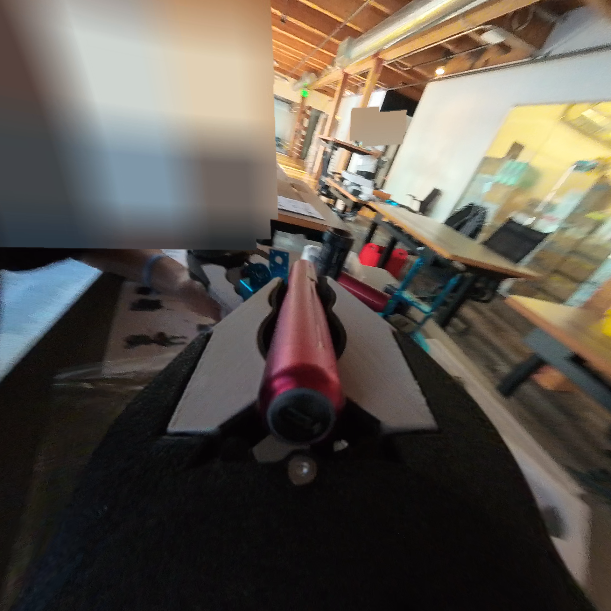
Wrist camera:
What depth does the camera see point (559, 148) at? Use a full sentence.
From where the picture was taken, point (559, 148) is about 3.63 m away.
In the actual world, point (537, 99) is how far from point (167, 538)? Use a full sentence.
The distance from point (537, 99) to point (167, 538) is 6.10 m.
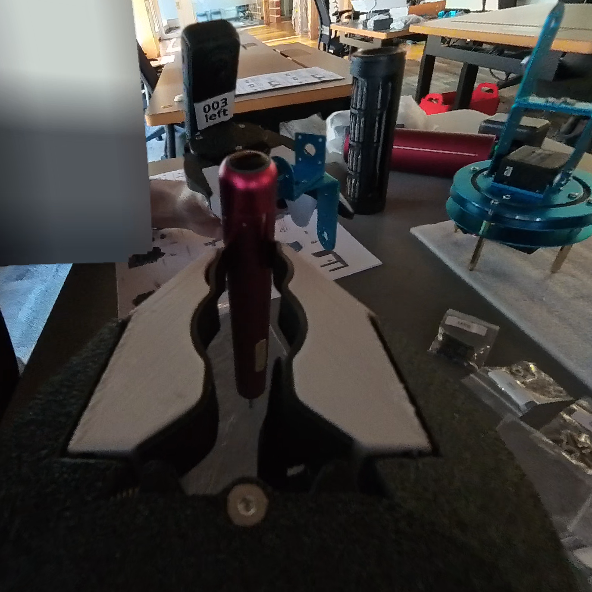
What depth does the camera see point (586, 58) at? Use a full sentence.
From where the picture was taken, point (586, 58) is about 1.34 m away.
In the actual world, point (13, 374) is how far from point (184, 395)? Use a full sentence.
The distance from point (13, 374) to point (184, 395) is 0.34 m.
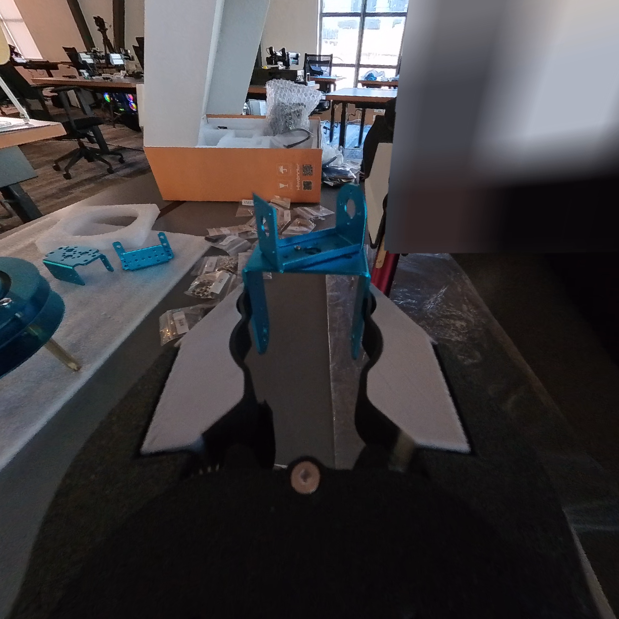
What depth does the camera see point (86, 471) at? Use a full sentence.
From where the picture was taken, point (86, 471) is about 0.06 m away.
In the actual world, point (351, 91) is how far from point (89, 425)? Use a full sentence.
The distance from point (351, 91) to point (89, 425) is 3.10 m.
